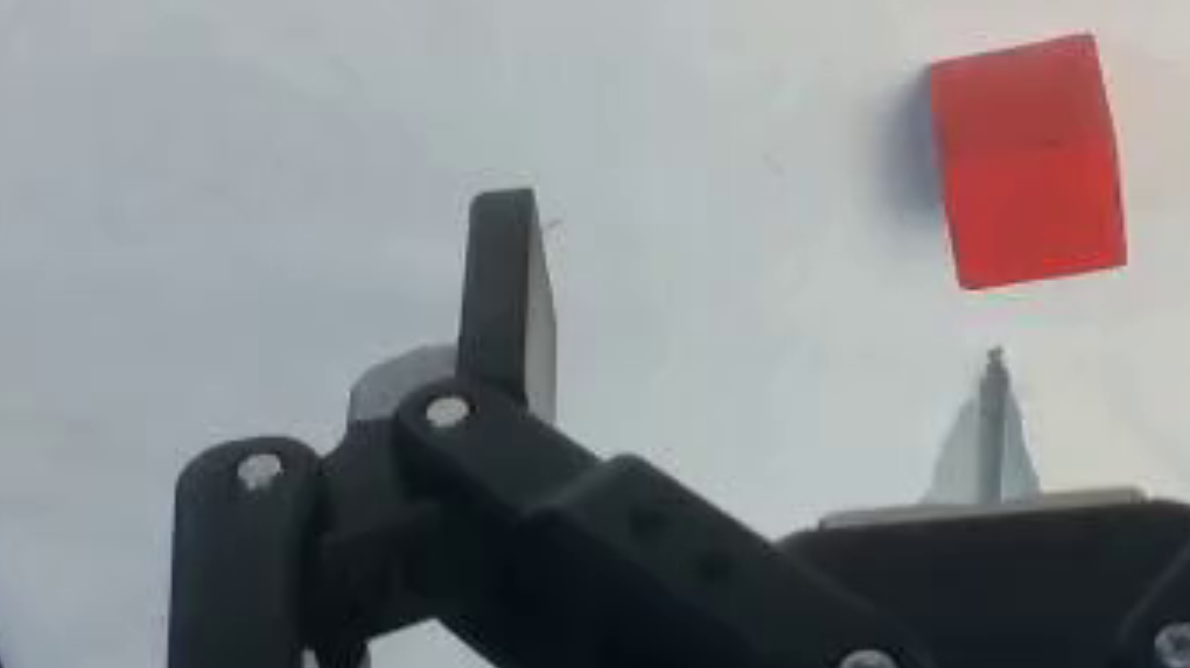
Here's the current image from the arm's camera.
Determine whether the red cube seen at [1027, 141] is wider than 0.02 meters.
A. No B. Yes
Answer: B
Check the length of the red cube seen at [1027, 141].
A. 0.016 meters B. 0.135 meters C. 0.032 meters D. 0.066 meters
Answer: D
